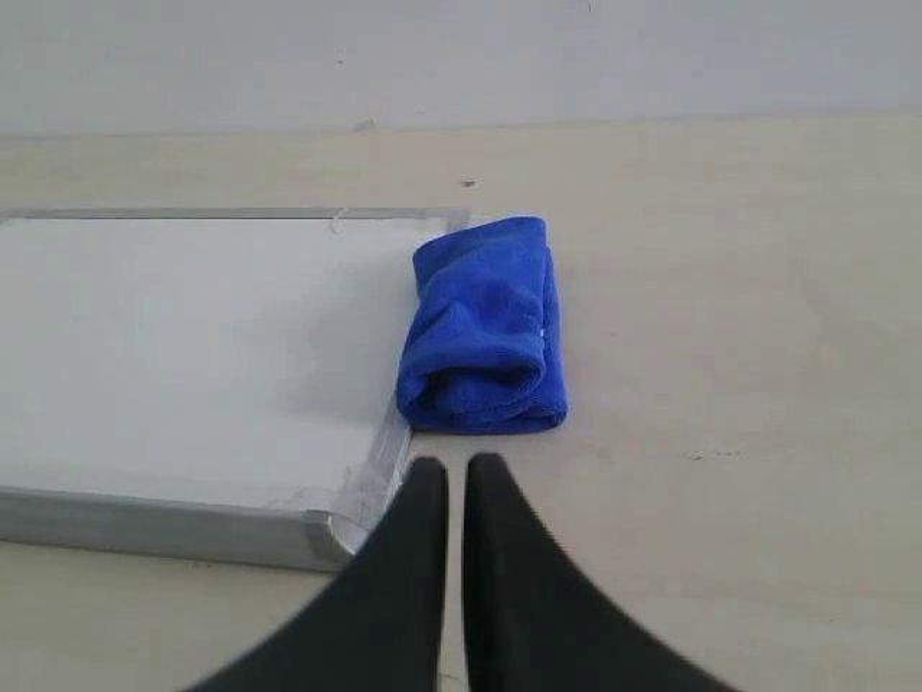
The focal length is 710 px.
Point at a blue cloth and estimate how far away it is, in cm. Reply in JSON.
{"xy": [481, 374], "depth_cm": 34.8}
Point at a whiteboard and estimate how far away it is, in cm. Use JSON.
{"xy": [199, 366], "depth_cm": 41.7}
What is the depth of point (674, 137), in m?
0.613
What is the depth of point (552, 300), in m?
0.417
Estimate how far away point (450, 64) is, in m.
0.636
